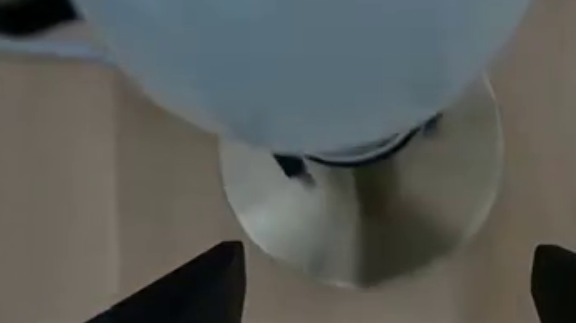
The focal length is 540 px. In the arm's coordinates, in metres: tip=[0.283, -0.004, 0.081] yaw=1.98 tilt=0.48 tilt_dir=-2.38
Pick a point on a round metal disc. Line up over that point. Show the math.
Round metal disc: pixel (357, 223)
Spot straight below the gripper: (406, 241)
Offset right in the image ~ -0.018 m
Offset up in the image ~ 0.006 m
Image right, in the arm's axes = (cos(yaw), sin(yaw)) = (cos(1.98), sin(1.98)) = (-0.398, 0.917)
Image up, in the arm's axes = (-sin(yaw), cos(yaw)) = (-0.917, -0.398)
Move = offset right * image right + offset up * image up = -0.018 * (-0.398, 0.917) + 0.006 * (-0.917, -0.398) = (0.002, -0.019) m
Target = tip + move = (0.283, -0.004) + (0.002, -0.019) = (0.285, -0.023) m
Length of the move = sqrt(0.002**2 + (-0.019)**2) = 0.019 m
Lined up before the move (within 0.02 m)? 0.019 < 0.02, so yes
